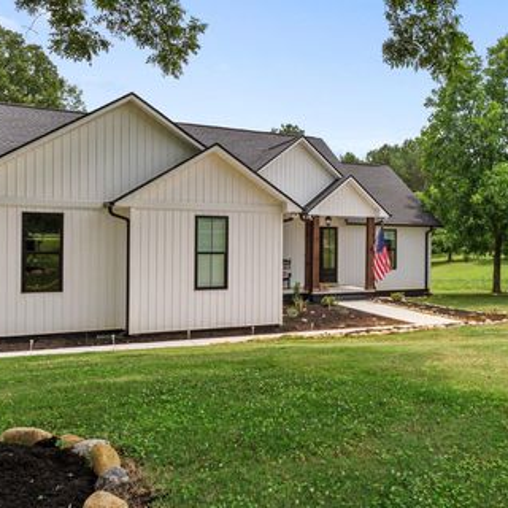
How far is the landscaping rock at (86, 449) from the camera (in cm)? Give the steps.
Opposite edges: (71, 449), (107, 441)
True size ≈ 28.3 cm
Apparent size = √((107 - 71)² + (449 - 441)²) = 37 px
Focal length ≈ 520 px
Depth = focal length × true size / apparent size = 520 × 28.3 / 37 = 397.7 cm
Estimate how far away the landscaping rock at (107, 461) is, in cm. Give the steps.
Opposite edges: (103, 442), (103, 476)
True size ≈ 24.4 cm
Apparent size = 476 - 442 = 34 px
Depth = focal length × true size / apparent size = 520 × 24.4 / 34 = 373.2 cm
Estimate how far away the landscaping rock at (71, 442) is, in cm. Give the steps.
Opposite edges: (58, 439), (84, 439)
True size ≈ 20.4 cm
Apparent size = 84 - 58 = 26 px
Depth = focal length × true size / apparent size = 520 × 20.4 / 26 = 408.0 cm
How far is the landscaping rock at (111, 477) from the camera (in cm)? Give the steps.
Opposite edges: (96, 484), (129, 474)
True size ≈ 23.6 cm
Apparent size = √((129 - 96)² + (484 - 474)²) = 34 px
Depth = focal length × true size / apparent size = 520 × 23.6 / 34 = 360.9 cm
